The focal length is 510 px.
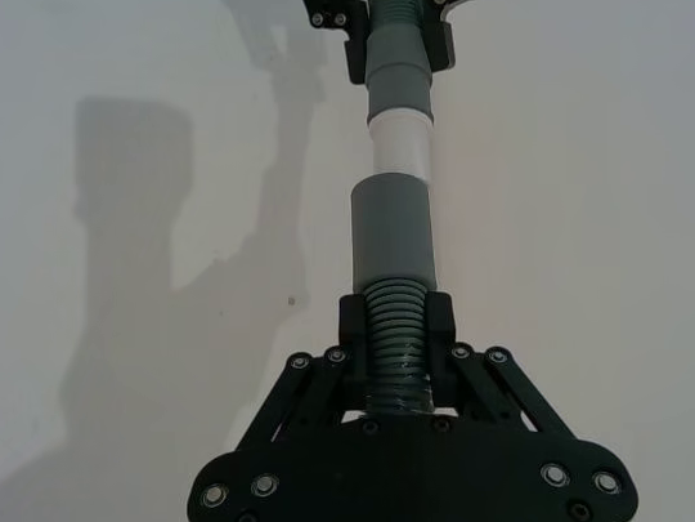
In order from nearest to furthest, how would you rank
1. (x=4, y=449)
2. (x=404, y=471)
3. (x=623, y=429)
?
1. (x=404, y=471)
2. (x=4, y=449)
3. (x=623, y=429)

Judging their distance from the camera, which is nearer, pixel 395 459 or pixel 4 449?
pixel 395 459

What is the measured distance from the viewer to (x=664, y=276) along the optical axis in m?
0.322

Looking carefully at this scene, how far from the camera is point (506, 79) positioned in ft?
1.120

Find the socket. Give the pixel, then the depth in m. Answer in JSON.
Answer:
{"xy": [395, 227], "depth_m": 0.169}

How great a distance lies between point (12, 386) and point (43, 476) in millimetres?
39

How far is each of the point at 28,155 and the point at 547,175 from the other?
11.66 inches

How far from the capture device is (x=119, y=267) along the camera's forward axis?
0.250 metres

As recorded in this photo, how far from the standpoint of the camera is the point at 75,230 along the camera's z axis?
239mm

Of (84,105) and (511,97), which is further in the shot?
(511,97)

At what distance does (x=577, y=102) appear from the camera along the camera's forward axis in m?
0.341

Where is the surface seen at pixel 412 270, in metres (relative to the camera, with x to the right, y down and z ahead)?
(0.021, 0.003, 0.165)

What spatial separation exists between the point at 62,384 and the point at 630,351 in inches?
12.56

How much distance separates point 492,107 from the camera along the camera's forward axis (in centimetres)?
33.9

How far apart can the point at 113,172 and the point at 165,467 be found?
0.476ft

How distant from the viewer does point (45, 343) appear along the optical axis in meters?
0.223

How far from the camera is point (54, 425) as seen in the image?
22.0cm

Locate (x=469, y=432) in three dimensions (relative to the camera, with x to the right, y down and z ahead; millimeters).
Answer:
(27, 38, 112)
